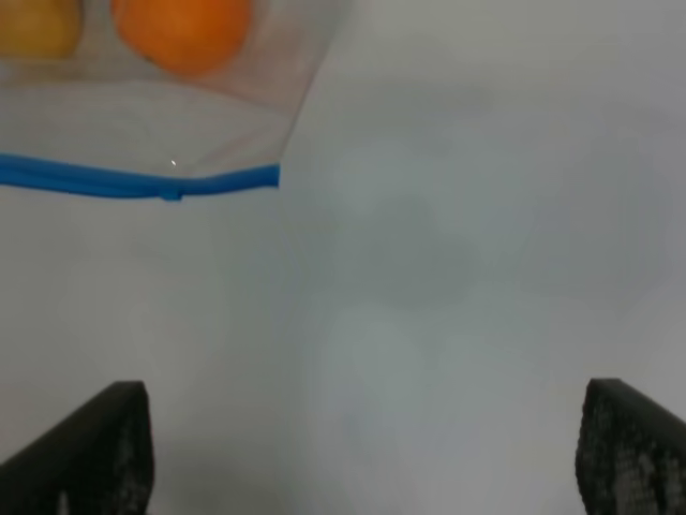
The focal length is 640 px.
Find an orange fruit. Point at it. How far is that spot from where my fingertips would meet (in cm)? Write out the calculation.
Where the fingertips would meet: at (365, 427), depth ≈ 12.0 cm
Orange fruit: at (189, 38), depth ≈ 34.4 cm
Ahead = object depth - fingertip depth = 34.4 - 12.0 = 22.4 cm
Right of the fingertips ≈ -8.5 cm
Down from the fingertips ≈ -14.9 cm
Total distance = sqrt(ahead^2 + right^2 + down^2) = sqrt(22.4^2 + (-8.5)^2 + (-14.9)^2) = 28.2 cm
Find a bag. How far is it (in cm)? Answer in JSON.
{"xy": [134, 99], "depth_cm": 39.6}
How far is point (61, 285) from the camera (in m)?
0.41
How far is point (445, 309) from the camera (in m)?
0.33
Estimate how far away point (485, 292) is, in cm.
32.6
